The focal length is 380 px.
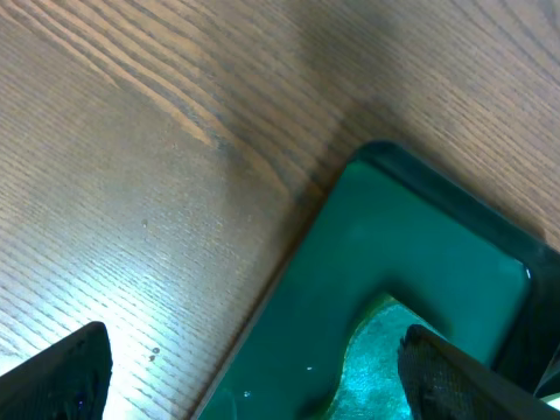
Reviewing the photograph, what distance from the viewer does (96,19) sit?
0.25 meters

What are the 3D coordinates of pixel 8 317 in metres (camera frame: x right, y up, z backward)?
(-0.175, -0.070, -0.231)

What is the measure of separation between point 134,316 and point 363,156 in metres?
0.19

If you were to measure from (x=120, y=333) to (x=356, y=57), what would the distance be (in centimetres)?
25.4

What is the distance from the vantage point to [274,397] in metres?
0.26

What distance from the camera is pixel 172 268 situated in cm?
25.2

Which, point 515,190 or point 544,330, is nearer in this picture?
point 544,330

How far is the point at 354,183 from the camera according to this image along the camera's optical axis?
0.898ft

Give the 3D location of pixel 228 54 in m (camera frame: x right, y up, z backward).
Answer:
(-0.037, 0.109, -0.262)

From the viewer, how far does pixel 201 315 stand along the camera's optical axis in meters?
0.26

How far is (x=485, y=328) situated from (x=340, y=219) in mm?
140

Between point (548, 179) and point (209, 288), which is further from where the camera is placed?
point (548, 179)

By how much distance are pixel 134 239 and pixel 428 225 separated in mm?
209

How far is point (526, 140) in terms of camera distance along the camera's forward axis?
0.999 ft

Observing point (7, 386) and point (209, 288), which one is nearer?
point (7, 386)

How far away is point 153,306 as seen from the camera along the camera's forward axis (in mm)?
249

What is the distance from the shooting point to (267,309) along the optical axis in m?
0.26

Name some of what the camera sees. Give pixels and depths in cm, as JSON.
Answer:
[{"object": "sponge", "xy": [376, 362], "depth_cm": 25.0}]
